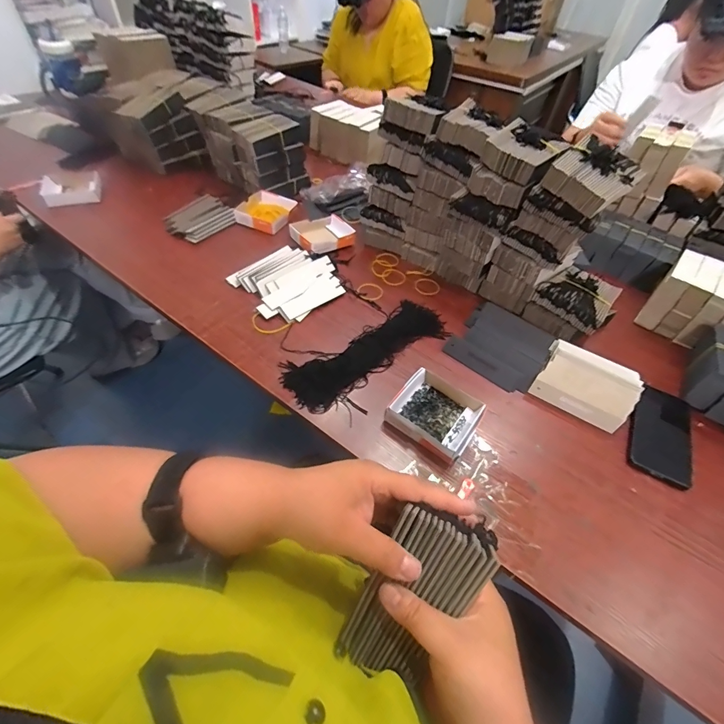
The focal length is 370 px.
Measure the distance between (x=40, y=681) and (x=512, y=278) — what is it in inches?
27.66

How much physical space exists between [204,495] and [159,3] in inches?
60.22

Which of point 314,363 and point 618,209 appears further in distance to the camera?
point 618,209

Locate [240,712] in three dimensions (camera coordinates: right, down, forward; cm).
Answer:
(-5.6, 16.2, 16.9)

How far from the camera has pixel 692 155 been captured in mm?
1022

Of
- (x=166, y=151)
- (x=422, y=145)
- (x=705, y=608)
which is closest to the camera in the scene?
(x=705, y=608)

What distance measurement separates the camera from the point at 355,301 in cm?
68.3

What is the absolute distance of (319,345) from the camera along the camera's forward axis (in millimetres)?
604

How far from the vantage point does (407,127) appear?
2.110 feet

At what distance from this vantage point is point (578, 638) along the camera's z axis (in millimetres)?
1020

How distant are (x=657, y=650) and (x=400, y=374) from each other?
425 millimetres

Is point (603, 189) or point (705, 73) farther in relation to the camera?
point (705, 73)

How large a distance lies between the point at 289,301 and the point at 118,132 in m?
0.681

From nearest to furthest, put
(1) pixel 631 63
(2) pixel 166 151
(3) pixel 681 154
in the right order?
(3) pixel 681 154
(2) pixel 166 151
(1) pixel 631 63

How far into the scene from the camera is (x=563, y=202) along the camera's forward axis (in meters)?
0.543

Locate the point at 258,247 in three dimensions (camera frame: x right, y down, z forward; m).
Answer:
(-0.224, -0.245, 0.789)

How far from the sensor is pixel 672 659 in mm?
375

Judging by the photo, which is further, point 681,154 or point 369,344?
point 681,154

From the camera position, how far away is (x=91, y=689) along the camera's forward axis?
15.8 cm

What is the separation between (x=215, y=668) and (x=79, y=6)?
2.857 metres

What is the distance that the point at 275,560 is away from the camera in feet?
1.079

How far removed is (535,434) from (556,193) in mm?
355

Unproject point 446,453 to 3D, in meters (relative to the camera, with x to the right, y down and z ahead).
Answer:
(0.110, 0.119, 0.479)
